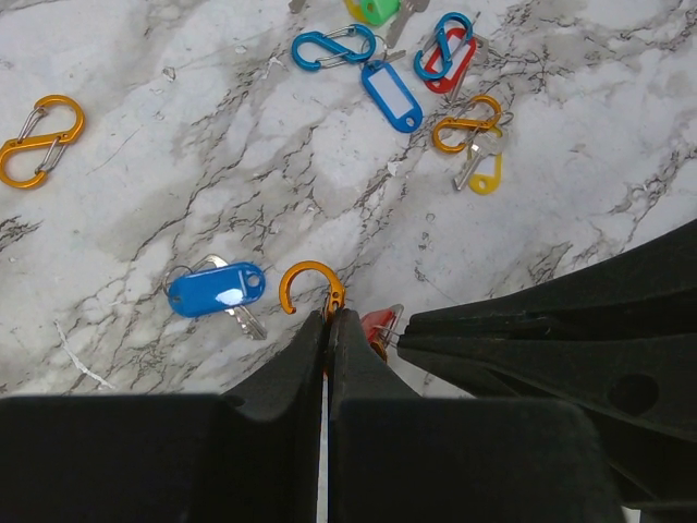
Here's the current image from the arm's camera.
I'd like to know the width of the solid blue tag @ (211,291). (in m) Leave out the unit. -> 0.022
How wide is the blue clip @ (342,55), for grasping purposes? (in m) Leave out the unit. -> 0.020
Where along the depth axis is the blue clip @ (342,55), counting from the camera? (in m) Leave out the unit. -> 0.249
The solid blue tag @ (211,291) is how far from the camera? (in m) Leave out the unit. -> 0.216
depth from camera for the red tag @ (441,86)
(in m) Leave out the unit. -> 0.266
